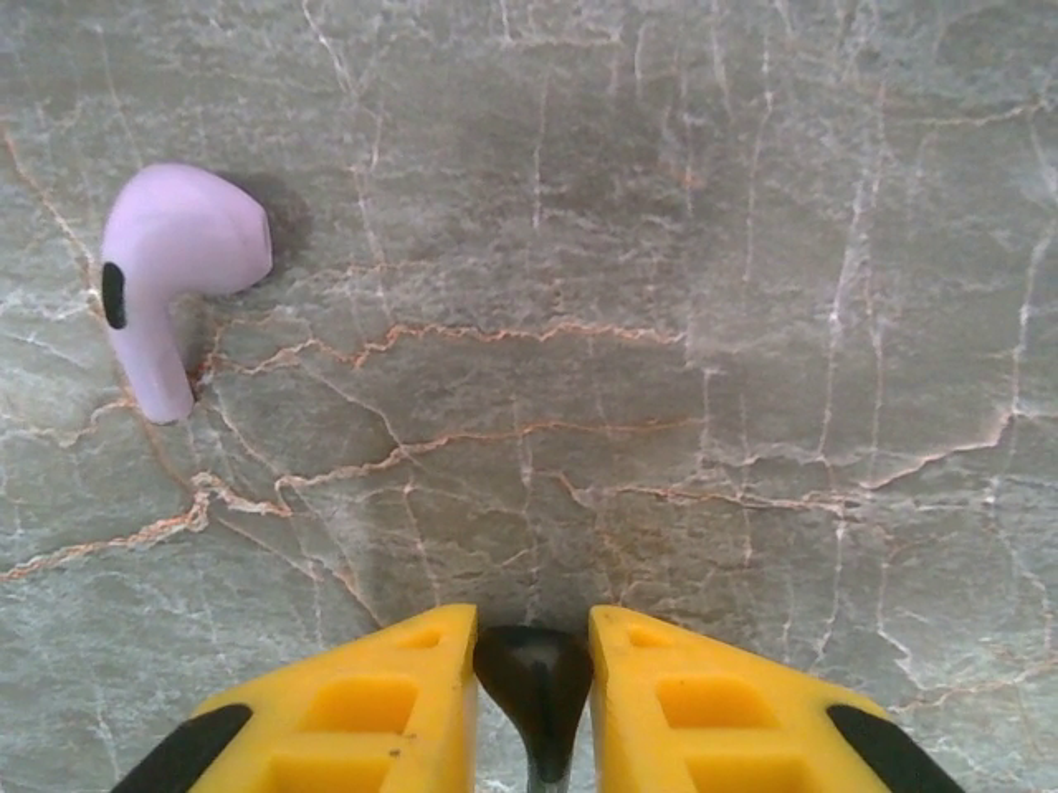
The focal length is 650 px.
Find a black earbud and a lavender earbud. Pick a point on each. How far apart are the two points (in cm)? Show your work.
Black earbud: at (533, 674), depth: about 8.5 cm
Lavender earbud: at (167, 273), depth: about 7.0 cm
Gap in the image plane: about 6.4 cm
Depth gap = 8.5 - 7.0 = 1.5 cm
Distance = sqrt(gap in the image plane^2 + depth gap^2) = sqrt(6.4^2 + 1.5^2) = 6.6 cm
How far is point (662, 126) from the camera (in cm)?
7.3
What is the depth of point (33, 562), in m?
0.10
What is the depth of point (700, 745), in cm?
5.8
